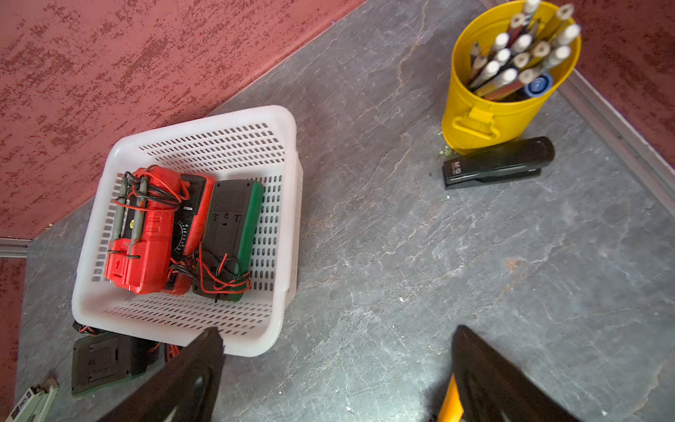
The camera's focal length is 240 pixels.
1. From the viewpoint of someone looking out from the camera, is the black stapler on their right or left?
Right
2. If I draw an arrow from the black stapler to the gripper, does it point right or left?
Left
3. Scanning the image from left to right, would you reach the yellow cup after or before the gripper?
After
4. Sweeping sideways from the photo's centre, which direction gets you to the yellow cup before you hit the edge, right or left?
Right
